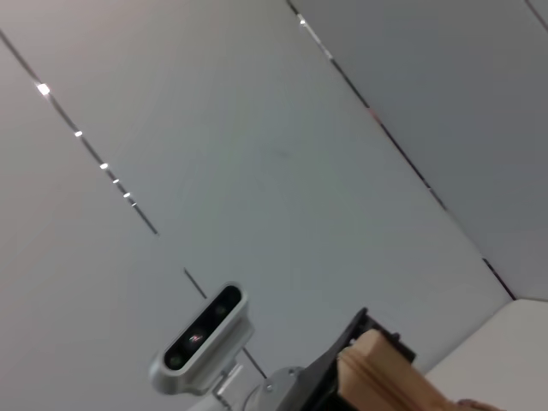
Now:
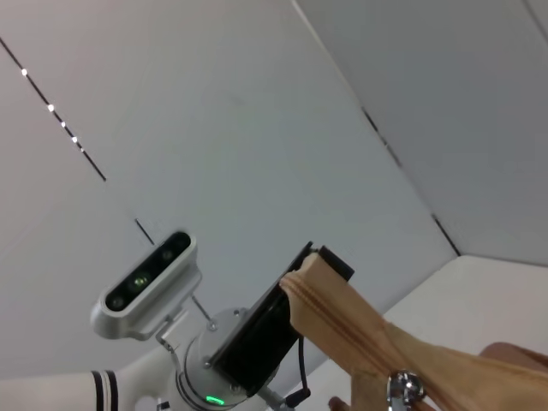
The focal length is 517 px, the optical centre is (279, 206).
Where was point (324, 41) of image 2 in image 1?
[363, 90]
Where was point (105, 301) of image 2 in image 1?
[164, 360]
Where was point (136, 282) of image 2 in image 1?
[191, 338]
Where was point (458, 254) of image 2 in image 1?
[513, 298]
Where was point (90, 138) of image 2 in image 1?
[141, 193]
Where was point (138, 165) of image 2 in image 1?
[186, 218]
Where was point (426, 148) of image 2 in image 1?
[472, 191]
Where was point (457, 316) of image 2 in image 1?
[517, 364]
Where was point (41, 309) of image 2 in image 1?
[95, 362]
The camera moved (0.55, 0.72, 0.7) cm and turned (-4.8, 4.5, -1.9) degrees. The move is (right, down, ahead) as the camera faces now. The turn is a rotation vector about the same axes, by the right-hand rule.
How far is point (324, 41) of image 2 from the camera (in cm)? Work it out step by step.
In image 1: (363, 90)
Lens distortion: small
Corrected for the turn = (363, 90) rotated by (4.8, -4.5, 1.9) degrees = (328, 47)
Disparity in y = 47 - 41 = 6 px, too small to triangulate
Depth ≈ 83.4 cm
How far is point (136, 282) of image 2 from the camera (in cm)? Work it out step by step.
In image 1: (191, 338)
Lens distortion: small
Corrected for the turn = (191, 338) rotated by (4.8, -4.5, 1.9) degrees = (147, 291)
Disparity in x = 147 - 136 = 11 px
Pixels from centre = 147 - 279 = -132 px
Depth = (focal length × move right - pixels from centre × move ahead) / disparity = (517 × 0.55 - (-132) × 0.7) / 11 = (284.35 - (-92.4)) / 11 = 376.75 / 11 = 34.2 cm
